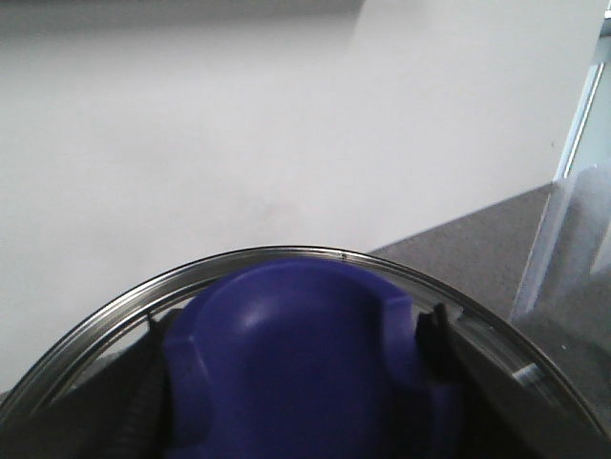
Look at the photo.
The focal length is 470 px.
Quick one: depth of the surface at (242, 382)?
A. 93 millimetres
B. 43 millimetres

A

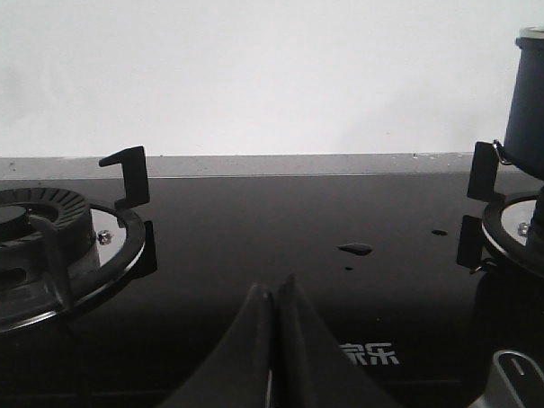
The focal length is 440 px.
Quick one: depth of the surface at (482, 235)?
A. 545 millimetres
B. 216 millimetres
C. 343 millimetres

C

